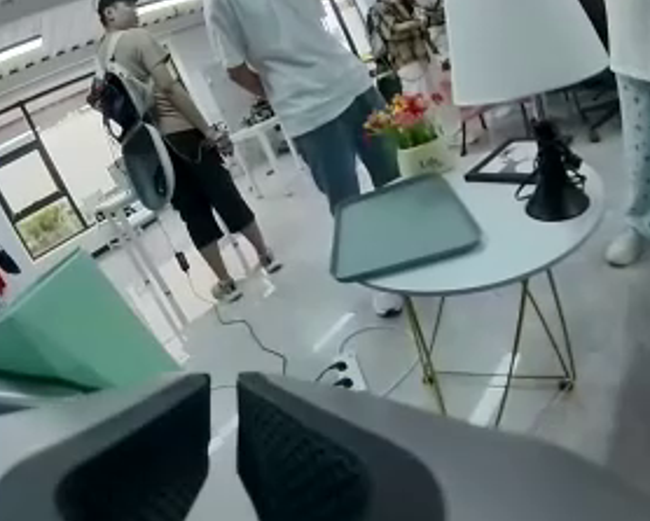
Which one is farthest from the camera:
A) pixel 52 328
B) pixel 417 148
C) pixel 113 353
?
pixel 417 148

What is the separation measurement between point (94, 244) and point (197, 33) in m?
3.542

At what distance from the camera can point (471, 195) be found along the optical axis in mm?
675

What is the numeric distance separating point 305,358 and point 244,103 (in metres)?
4.203

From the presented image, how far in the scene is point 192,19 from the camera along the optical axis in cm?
424.0

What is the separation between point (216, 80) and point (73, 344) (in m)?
5.131

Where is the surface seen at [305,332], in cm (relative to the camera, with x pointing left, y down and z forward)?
(8.5, 33.6, 166.4)

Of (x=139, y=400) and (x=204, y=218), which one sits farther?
(x=204, y=218)

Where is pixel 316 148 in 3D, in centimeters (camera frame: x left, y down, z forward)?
(1.8, -39.7, 123.0)

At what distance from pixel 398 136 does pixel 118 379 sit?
0.813m

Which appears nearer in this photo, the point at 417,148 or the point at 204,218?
the point at 417,148

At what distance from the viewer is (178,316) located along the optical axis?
7.309 feet

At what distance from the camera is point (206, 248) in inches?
83.31

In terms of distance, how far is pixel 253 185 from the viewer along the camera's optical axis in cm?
375.9

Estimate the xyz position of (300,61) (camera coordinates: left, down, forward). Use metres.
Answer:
(0.053, -0.638, 1.036)

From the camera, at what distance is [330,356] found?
1.475 metres

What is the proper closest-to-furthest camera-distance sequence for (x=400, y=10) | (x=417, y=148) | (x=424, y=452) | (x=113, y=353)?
1. (x=424, y=452)
2. (x=113, y=353)
3. (x=417, y=148)
4. (x=400, y=10)

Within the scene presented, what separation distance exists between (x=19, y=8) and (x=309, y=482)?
3.875m

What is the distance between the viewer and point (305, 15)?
98.9cm

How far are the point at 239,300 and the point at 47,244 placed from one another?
144.30 inches

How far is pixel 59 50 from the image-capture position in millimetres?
3207

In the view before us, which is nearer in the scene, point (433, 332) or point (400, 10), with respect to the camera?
point (433, 332)

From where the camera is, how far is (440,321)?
141.1 cm
